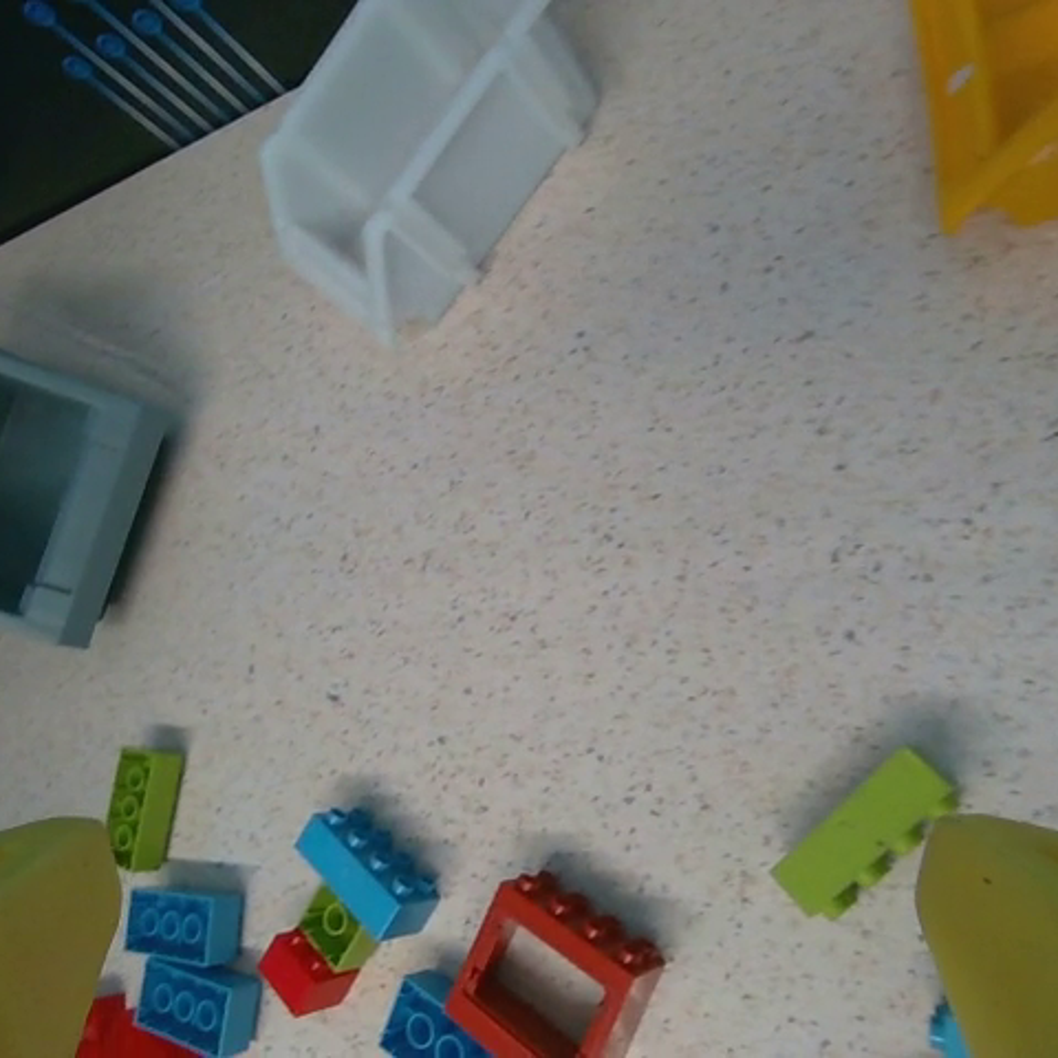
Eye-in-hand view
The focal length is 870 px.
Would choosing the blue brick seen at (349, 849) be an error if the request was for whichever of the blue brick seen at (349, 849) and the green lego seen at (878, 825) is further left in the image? No.
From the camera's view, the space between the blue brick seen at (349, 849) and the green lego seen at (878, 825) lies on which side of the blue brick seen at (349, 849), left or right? Right.
